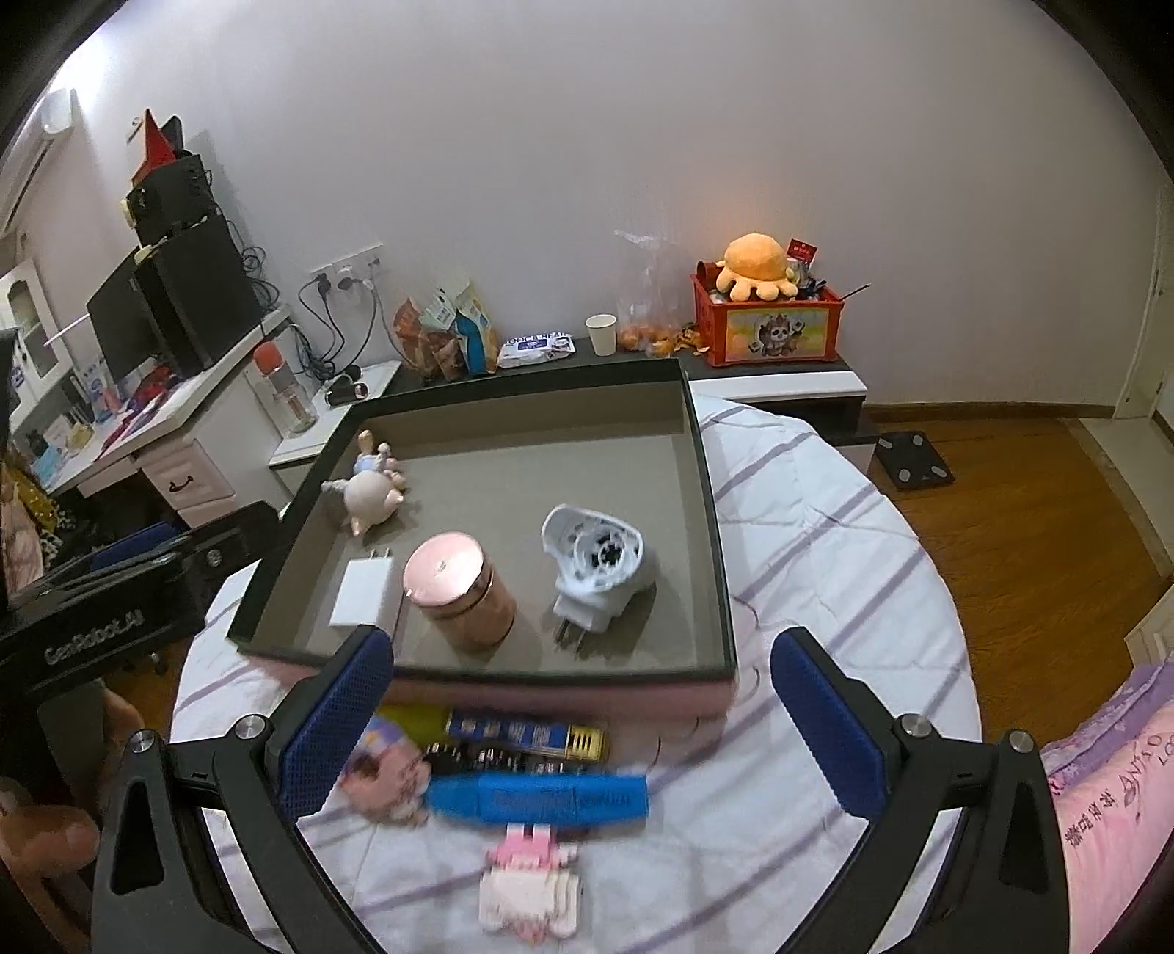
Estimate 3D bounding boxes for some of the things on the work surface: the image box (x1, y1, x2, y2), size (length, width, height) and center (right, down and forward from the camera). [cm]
blue marker pen: [426, 772, 649, 827]; [10.2, 2.4, 2.4]; [-2.4, 14.5, 16.3] cm

